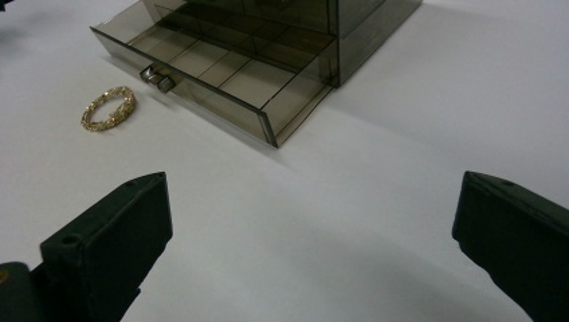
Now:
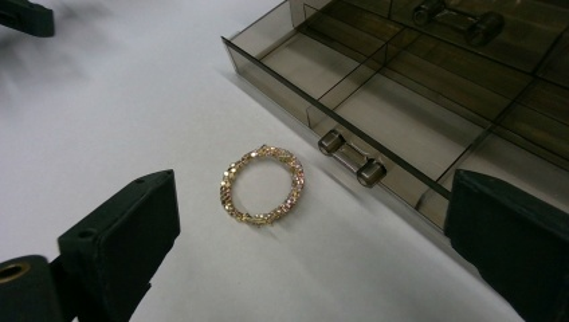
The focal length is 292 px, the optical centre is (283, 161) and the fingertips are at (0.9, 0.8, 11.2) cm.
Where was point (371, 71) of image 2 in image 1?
[192, 38]
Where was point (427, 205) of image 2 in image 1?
[207, 101]
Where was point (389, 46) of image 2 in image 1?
[204, 22]
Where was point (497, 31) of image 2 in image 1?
out of view
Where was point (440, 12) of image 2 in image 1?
out of view
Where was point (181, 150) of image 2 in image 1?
[62, 103]
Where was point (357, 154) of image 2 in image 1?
[161, 77]
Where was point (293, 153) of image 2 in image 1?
[130, 88]
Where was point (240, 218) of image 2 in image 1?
[91, 128]
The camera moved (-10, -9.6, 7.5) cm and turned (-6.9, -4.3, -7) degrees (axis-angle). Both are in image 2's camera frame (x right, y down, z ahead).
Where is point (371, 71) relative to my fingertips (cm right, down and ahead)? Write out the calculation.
Match in image 1: (192, 38)
Lens distortion: small
Corrected for the turn = (192, 38) rotated by (6.9, 4.3, 7) degrees = (229, -12)
Parallax in x = 229 - 371 = -142 px
Pixels from centre = 229 - 283 = -54 px
Depth = (focal length × move right - pixels from centre × move ahead) / parallax = (292 × (-10) - (-54) × 7.5) / (-142) = (-2920 - (-405)) / (-142) = -2515 / (-142) = 17.7 cm
Right of the camera = (x - centre x) × depth / focal length = (371 - 283) × 17.7 / 292 = 5.3 cm
Down from the camera = (y - centre y) × depth / focal length = (71 - 161) × 17.7 / 292 = -5.5 cm
From the fingertips = (right, down, depth) - fingertips = (5.3, -5.5, 17.7) - (0.9, 0.8, 11.2) = (4.4, -6.3, 6.5) cm
Would the fingertips close on that exact spot? no
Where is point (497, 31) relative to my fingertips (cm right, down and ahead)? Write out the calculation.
Match in image 1: out of view, so can't triangulate
Depth by eye ≈ 11.5 cm
Right of the camera = (x - centre x) × depth / focal length = (497 - 283) × 11.5 / 292 = 8.4 cm
Down from the camera = (y - centre y) × depth / focal length = (31 - 161) × 11.5 / 292 = -5.1 cm
From the fingertips = (right, down, depth) - fingertips = (8.4, -5.1, 11.5) - (0.9, 0.8, 11.2) = (7.5, -5.9, 0.3) cm
Would the fingertips close on that exact spot? no
